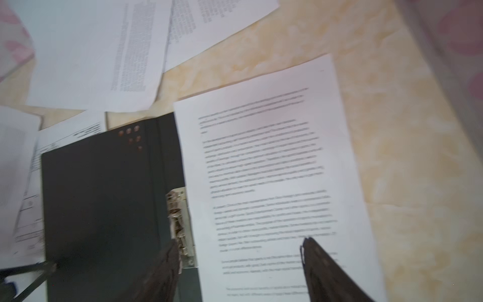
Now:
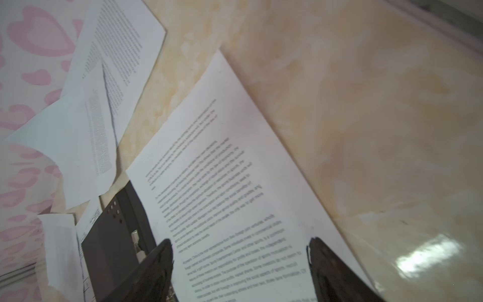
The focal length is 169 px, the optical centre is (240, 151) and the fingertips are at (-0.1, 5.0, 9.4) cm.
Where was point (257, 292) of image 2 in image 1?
[285, 243]
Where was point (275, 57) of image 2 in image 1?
[368, 83]
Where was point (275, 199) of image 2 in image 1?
[331, 180]
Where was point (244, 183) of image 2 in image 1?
[309, 160]
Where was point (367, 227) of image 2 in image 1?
[387, 213]
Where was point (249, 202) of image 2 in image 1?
[307, 175]
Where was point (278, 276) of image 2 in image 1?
[310, 234]
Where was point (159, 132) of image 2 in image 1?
[234, 86]
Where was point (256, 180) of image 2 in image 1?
[321, 162]
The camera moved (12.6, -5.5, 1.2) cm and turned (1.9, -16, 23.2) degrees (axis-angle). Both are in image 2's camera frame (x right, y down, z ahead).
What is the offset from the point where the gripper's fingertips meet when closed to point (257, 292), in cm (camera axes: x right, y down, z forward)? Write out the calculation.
Same point in image 1: (285, 243)
Lens distortion: small
Without the rotation = (285, 243) rotated by (-1.9, 16, -23.2) degrees = (384, 225)
Disparity in x = 384 − 257 = 127 px
Pixels from centre = 384 − 240 = 144 px
Depth = (focal length × move right − pixels from centre × move ahead) ÷ disparity = (169 × 12.6 − 144 × 1.2) ÷ 127 = (2129.4 − 172.8) ÷ 127 = 1956.6 ÷ 127 = 15.4 cm
Right of the camera ≈ 1.6 cm
Down from the camera ≈ 12.0 cm
Offset = (right, down, depth) − fingertips = (1.6, 12.0, 15.4) − (-0.1, 5.0, 9.4) = (1.7, 7.0, 6.0) cm
Would the fingertips close on that exact spot? no
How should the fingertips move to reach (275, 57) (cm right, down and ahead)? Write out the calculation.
Same point in image 1: (368, 83)
Lens distortion: small
Without the rotation = (368, 83) rotated by (-1.9, 16, -23.2) degrees = (407, 5)
Disparity in x = 407 − 275 = 132 px
Pixels from centre = 407 − 240 = 167 px
Depth = (focal length × move right − pixels from centre × move ahead) ÷ disparity = (169 × 12.6 − 167 × 1.2) ÷ 132 = (2129.4 − 200.4) ÷ 132 = 1929 ÷ 132 = 14.6 cm
Right of the camera ≈ 3.1 cm
Down from the camera ≈ -7.6 cm
Offset = (right, down, depth) − fingertips = (3.1, -7.6, 14.6) − (-0.1, 5.0, 9.4) = (3.2, -12.6, 5.2) cm
Would the fingertips close on that exact spot? no
